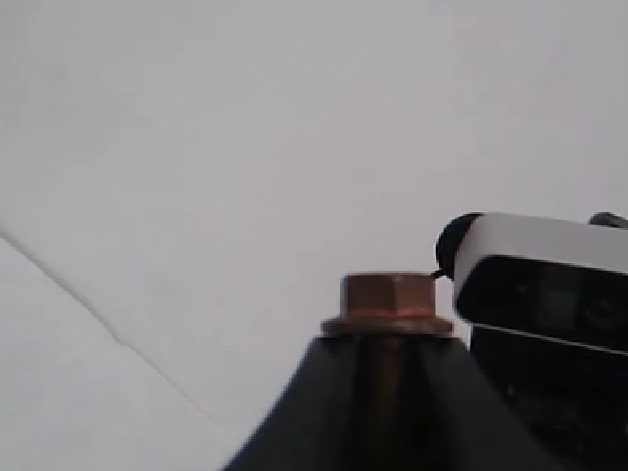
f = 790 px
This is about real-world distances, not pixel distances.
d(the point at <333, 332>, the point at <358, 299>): 0.6 cm.
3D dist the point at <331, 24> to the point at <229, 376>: 33.0 cm.
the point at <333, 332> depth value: 11.5 cm.
